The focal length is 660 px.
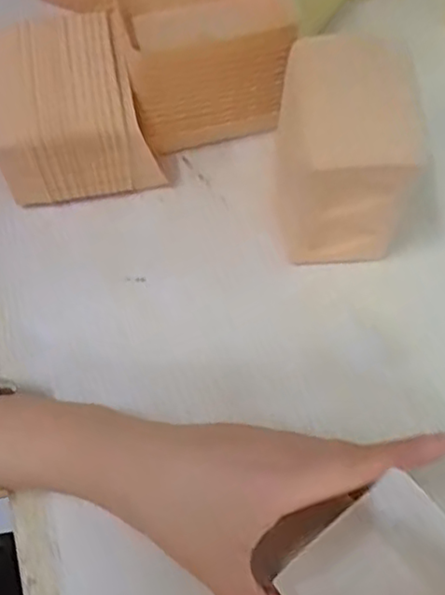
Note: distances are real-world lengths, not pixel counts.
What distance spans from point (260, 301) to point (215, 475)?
12.7cm

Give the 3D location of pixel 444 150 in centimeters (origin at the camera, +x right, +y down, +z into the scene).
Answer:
(13.6, -8.9, 42.7)

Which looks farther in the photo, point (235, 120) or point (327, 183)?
point (235, 120)

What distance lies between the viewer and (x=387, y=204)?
0.356 m

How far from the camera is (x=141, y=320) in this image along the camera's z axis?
0.395 meters

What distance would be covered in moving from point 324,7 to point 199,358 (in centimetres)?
26.4

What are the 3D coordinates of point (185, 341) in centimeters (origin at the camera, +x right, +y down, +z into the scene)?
(-2.2, 2.6, 38.6)

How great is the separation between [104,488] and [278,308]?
0.495 feet

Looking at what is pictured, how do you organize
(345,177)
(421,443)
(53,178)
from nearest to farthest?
(421,443)
(345,177)
(53,178)

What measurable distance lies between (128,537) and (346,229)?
20.3 cm

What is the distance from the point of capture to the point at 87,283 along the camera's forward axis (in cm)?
40.3

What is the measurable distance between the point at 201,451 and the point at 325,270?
15.1 cm

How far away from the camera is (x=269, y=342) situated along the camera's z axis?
381 mm

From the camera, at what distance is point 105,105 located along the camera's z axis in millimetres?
385

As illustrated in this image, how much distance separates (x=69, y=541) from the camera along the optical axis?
332 millimetres

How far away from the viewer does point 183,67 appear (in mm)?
384

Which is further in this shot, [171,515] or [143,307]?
[143,307]

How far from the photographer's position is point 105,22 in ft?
1.341

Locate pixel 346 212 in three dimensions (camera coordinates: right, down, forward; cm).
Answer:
(6.5, -4.4, 36.0)

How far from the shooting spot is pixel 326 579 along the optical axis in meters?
0.329

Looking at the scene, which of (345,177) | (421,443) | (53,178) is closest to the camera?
(421,443)

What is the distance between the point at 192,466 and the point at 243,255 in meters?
0.154
